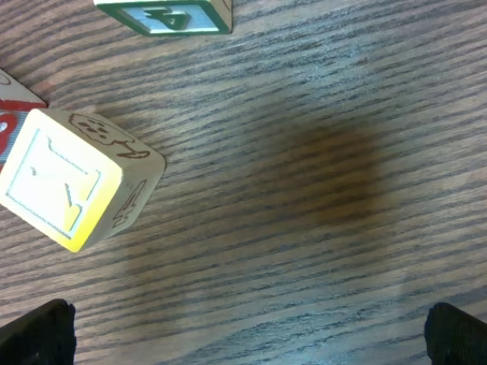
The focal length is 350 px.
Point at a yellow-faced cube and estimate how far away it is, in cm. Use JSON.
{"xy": [82, 172], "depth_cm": 9.3}
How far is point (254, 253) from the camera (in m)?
0.122
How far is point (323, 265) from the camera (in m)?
0.120
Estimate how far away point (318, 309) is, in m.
0.123
